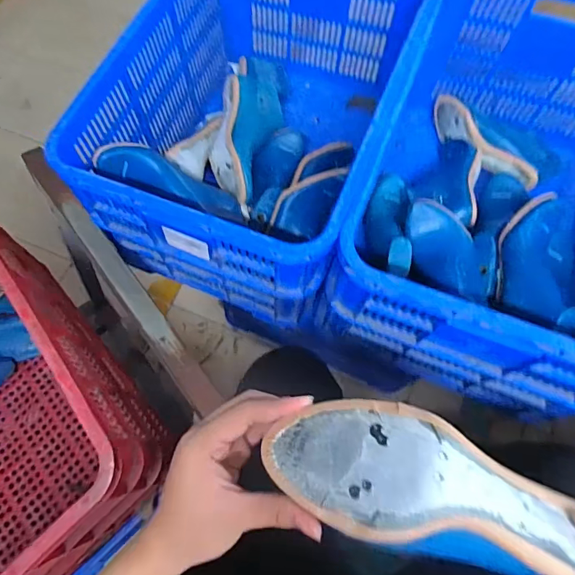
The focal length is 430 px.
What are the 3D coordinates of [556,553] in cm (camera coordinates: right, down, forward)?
(17.4, 17.5, 31.2)

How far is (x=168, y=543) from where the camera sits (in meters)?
0.315

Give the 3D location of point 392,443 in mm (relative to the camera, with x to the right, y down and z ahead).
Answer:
(68, 105, 305)

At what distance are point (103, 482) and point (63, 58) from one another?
1957 mm

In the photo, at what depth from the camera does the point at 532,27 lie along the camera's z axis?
81.1 cm

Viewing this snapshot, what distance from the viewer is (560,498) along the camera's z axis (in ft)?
1.081

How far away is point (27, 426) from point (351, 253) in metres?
0.819

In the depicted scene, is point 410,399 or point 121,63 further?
point 410,399

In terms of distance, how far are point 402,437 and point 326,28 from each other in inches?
35.53

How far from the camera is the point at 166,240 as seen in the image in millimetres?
662

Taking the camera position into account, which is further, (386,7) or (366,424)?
(386,7)

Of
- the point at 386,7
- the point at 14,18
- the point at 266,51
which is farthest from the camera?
the point at 14,18

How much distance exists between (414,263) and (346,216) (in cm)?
25.9

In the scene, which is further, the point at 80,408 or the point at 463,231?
the point at 463,231

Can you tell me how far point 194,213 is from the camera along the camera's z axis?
53.5cm

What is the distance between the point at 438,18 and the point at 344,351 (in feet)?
2.879

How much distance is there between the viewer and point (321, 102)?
1.046 m

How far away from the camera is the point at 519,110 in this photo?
0.924 metres

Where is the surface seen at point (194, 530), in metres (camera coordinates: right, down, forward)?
(-0.071, 0.179, 0.317)

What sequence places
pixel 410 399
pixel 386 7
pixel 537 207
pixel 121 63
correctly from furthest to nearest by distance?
pixel 410 399 > pixel 386 7 > pixel 537 207 > pixel 121 63

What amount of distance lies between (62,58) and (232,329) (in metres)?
1.444

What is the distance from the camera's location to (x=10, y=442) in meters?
0.873

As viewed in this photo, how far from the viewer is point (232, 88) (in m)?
0.819
